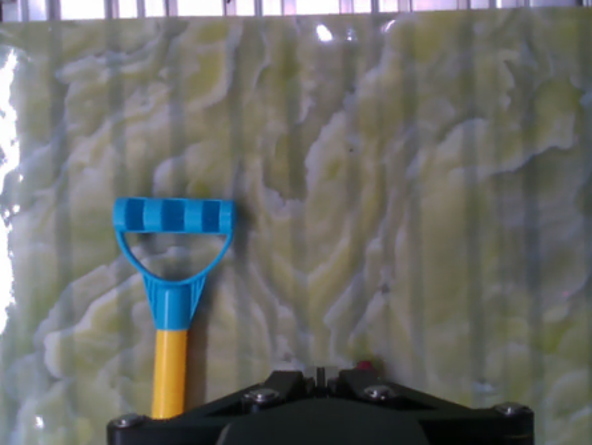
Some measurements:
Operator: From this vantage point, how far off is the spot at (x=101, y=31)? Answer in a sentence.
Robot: The range from the camera to the spot at (x=101, y=31) is 41.3 cm.
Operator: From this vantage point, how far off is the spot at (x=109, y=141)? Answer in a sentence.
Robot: The range from the camera to the spot at (x=109, y=141) is 41.5 cm.
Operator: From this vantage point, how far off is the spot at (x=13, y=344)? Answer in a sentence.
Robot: The range from the camera to the spot at (x=13, y=344) is 42.3 cm.
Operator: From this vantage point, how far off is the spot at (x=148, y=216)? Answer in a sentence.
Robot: The range from the camera to the spot at (x=148, y=216) is 39.1 cm.
